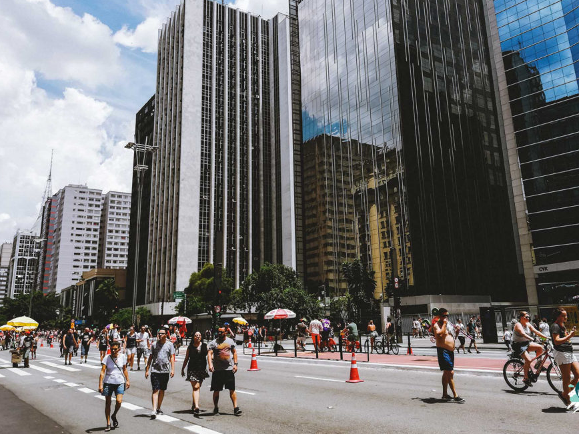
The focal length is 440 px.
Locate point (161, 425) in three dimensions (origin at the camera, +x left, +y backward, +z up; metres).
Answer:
(2.40, -8.39, -3.94)

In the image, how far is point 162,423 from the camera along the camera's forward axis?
8.62 m

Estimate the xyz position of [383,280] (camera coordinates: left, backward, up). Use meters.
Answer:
(-15.04, -69.79, -10.14)

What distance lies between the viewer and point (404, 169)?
6695 centimetres

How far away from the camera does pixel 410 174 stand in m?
67.1

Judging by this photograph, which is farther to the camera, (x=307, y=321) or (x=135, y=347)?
(x=307, y=321)

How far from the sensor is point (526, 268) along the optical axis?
70558 millimetres

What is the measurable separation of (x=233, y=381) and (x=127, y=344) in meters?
14.6

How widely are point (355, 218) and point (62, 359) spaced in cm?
5408

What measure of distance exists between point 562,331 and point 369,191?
2608 inches

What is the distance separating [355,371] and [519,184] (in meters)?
68.8

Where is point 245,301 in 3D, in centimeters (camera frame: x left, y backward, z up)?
(609, -6118, -1173)

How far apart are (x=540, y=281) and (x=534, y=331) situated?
209 ft

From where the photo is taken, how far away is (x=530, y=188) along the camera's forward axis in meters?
65.3

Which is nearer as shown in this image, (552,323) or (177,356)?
(552,323)

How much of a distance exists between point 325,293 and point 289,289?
23.0 metres

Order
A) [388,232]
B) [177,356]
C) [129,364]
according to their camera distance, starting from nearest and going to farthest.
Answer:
[129,364]
[177,356]
[388,232]

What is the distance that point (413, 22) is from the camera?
245 ft

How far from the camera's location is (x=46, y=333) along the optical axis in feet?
263

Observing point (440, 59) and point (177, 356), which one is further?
point (440, 59)

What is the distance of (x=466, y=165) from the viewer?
75.6 metres

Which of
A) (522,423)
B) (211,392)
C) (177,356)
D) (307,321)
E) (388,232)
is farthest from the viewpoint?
(388,232)

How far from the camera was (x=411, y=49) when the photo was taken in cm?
7350
